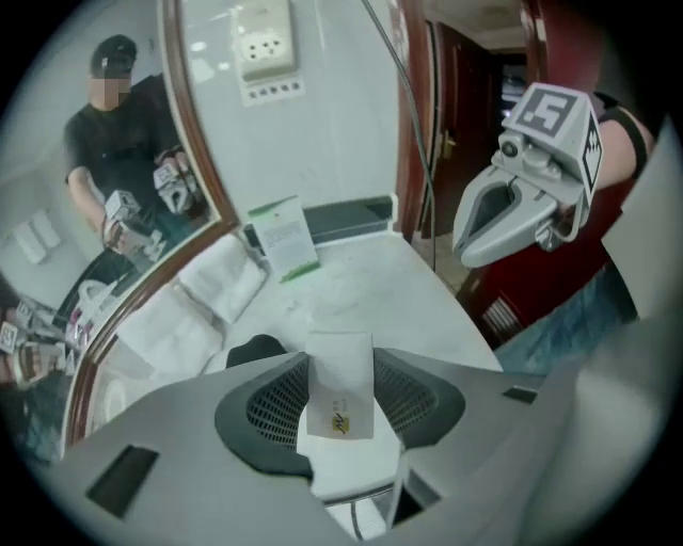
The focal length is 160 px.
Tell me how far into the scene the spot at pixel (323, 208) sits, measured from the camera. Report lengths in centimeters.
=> The spot at pixel (323, 208) lies at roughly 32.7 cm from the camera.
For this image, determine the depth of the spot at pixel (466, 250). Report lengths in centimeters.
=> The camera is separated from the spot at pixel (466, 250) by 11.8 cm.
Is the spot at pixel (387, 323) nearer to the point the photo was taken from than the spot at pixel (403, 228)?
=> yes
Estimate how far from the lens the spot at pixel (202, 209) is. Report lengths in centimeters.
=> The depth of the spot at pixel (202, 209) is 23.3 cm.
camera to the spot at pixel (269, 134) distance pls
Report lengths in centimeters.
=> In camera coordinates, the spot at pixel (269, 134) has a depth of 21.5 cm.
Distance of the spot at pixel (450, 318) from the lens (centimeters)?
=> Judging by eye, the spot at pixel (450, 318) is 22.1 cm from the camera.
